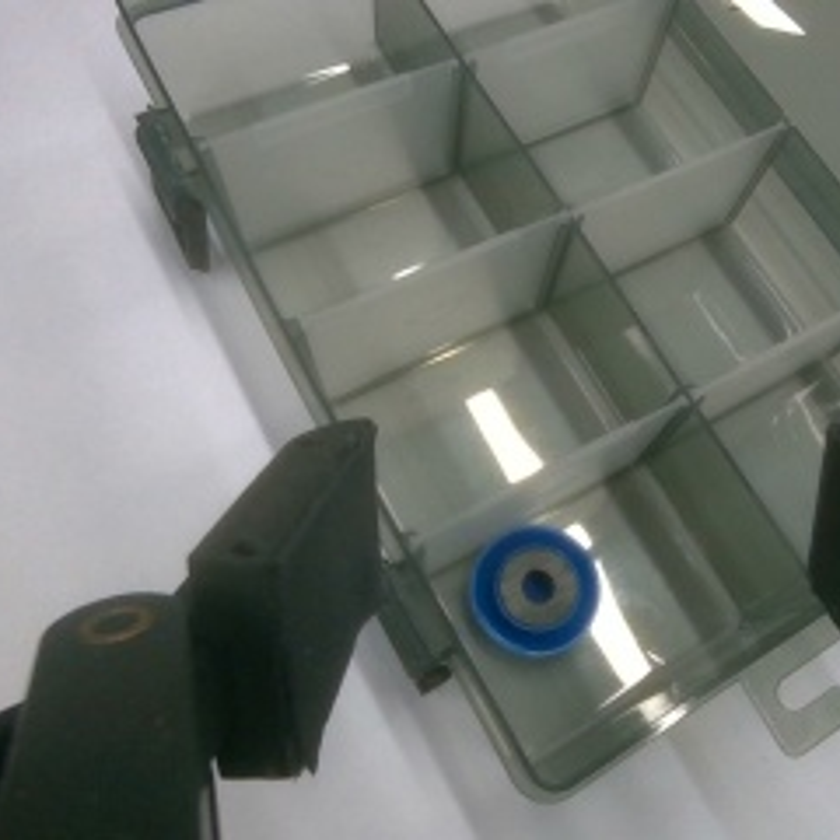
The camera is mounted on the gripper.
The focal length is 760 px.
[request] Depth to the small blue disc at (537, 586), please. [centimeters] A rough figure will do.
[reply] 17
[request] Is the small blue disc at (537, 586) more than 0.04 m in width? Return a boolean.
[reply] false
